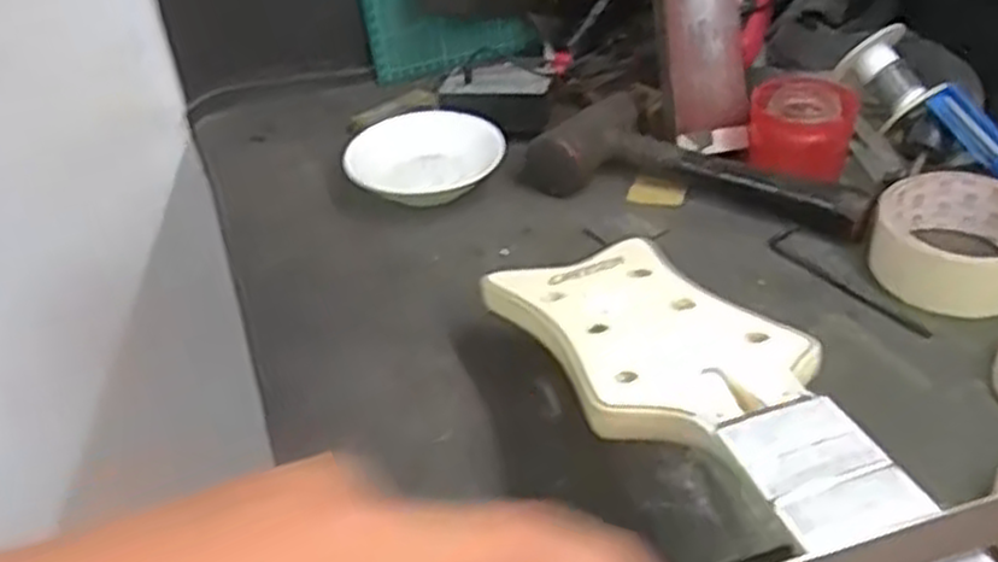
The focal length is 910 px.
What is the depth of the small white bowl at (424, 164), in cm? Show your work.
Edges: (342, 155), (504, 155)
Physical size parallel to the image plane ≈ 11.0 cm
Size in pixels = 504 - 342 = 162 px
Depth = focal length · physical size / size in pixels = 910 · 11.0 / 162 = 61.8 cm
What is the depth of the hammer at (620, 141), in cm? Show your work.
Edges: (528, 146), (875, 197)
Physical size parallel to the image plane ≈ 23.4 cm
Size in pixels = √((875 - 528)² + (197 - 146)²) = 351 px
Depth = focal length · physical size / size in pixels = 910 · 23.4 / 351 = 60.7 cm
